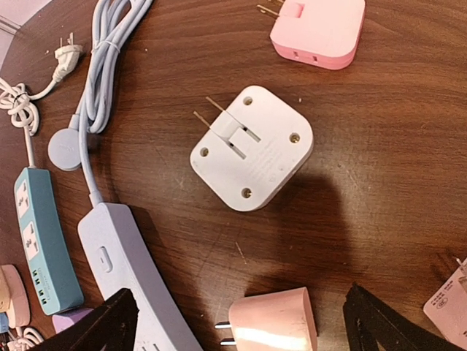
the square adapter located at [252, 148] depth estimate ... 0.137 m
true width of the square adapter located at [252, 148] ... 0.064 m
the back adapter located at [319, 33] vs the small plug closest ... the small plug
